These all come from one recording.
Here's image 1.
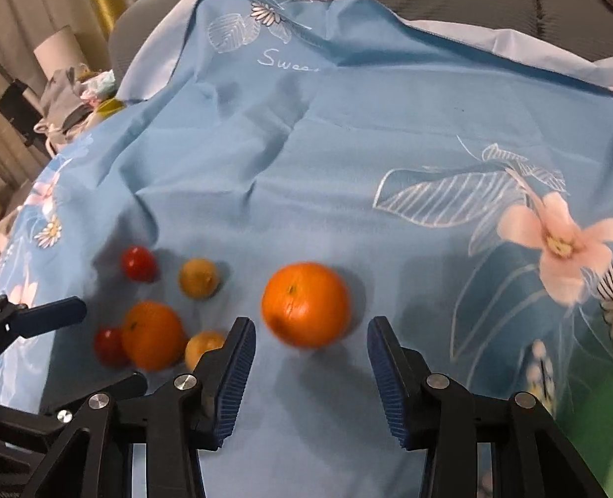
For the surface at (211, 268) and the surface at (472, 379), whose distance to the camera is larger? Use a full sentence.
Checking the surface at (211, 268) against the surface at (472, 379), the farther from the camera turns out to be the surface at (211, 268).
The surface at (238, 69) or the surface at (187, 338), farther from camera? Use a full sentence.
Depth comparison of the surface at (238, 69) and the surface at (187, 338): the farther is the surface at (238, 69).
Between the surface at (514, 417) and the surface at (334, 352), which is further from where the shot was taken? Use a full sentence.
Comparing how far the surface at (334, 352) and the surface at (514, 417) are from the camera, the farther is the surface at (334, 352).
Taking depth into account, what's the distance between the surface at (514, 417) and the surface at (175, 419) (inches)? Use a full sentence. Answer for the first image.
The distance of the surface at (514, 417) from the surface at (175, 419) is about 3.3 inches.
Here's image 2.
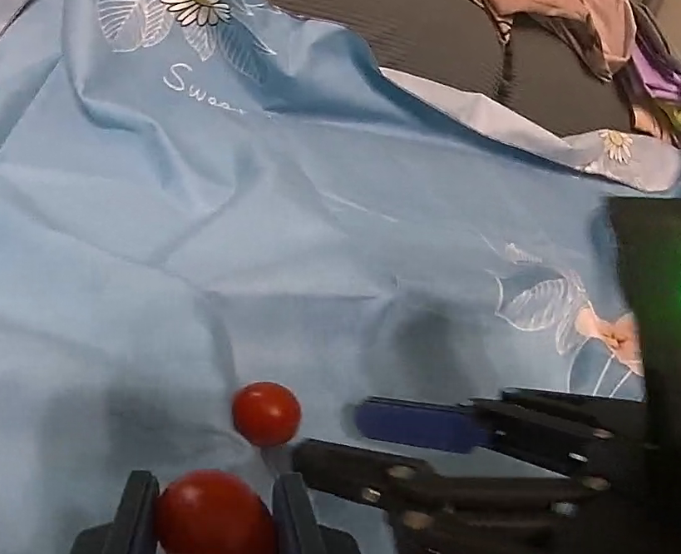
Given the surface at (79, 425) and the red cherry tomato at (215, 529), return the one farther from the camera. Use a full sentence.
In this photo, of the surface at (79, 425) and the red cherry tomato at (215, 529), the more distant one is the surface at (79, 425).
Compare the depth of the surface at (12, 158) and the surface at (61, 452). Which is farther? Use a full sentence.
As for the surface at (12, 158) and the surface at (61, 452), the farther away is the surface at (12, 158).
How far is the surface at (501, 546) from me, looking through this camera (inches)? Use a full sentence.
From the look of it, the surface at (501, 546) is 4.1 inches from the camera.
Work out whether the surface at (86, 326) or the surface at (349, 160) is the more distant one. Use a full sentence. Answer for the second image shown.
Measured from the camera, the farther of the surface at (86, 326) and the surface at (349, 160) is the surface at (349, 160).
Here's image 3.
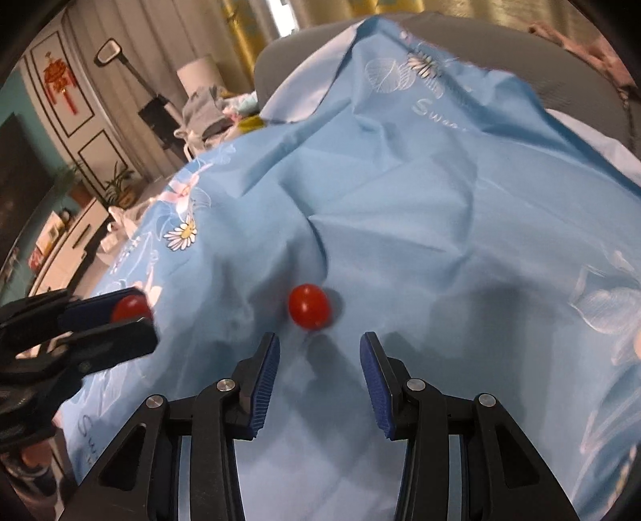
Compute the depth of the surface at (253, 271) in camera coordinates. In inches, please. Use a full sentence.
The estimated depth of the surface at (253, 271) from the camera is 5.5 inches.
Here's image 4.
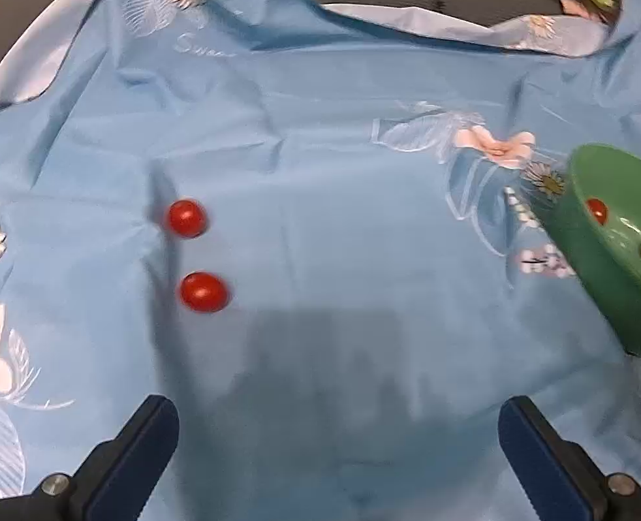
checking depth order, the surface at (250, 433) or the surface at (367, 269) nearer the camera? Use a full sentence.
Comparing the surface at (250, 433) with the surface at (367, 269), the nearer to the camera is the surface at (250, 433).
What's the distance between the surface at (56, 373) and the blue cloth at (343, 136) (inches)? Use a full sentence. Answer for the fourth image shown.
Between the surface at (56, 373) and the blue cloth at (343, 136), the distance is 10.4 inches.
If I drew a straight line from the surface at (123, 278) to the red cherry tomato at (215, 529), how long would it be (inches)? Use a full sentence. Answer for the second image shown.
The surface at (123, 278) and the red cherry tomato at (215, 529) sit about 5.0 inches from each other.
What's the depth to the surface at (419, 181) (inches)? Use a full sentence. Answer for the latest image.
The depth of the surface at (419, 181) is 12.3 inches.
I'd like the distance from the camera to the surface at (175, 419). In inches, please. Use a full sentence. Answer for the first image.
The surface at (175, 419) sits 2.3 inches from the camera.
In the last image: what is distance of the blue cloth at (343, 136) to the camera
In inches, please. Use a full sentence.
The blue cloth at (343, 136) has a depth from the camera of 12.1 inches.
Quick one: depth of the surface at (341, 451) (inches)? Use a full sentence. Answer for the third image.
The camera sees the surface at (341, 451) at a depth of 3.4 inches.
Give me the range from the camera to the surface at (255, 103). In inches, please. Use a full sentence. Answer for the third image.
The estimated depth of the surface at (255, 103) from the camera is 16.2 inches.
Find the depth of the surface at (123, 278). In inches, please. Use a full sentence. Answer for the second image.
The distance between the lens and the surface at (123, 278) is 7.5 inches.
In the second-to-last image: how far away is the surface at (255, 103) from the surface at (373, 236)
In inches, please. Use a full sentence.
The direct distance between the surface at (373, 236) and the surface at (255, 103) works out to 18.3 inches.
